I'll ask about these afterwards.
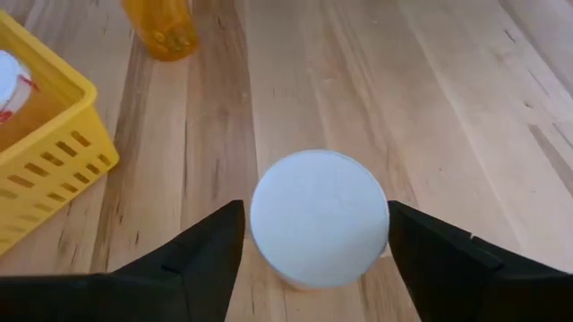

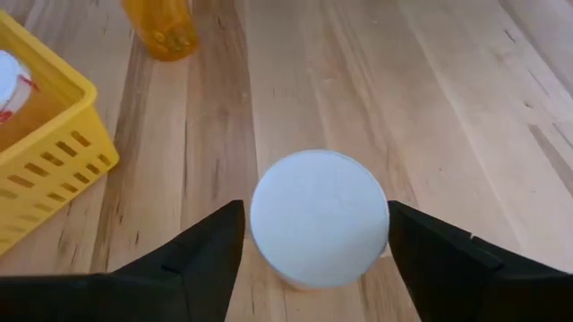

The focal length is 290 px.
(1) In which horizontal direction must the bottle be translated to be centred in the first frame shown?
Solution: right
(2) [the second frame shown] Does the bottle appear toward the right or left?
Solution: left
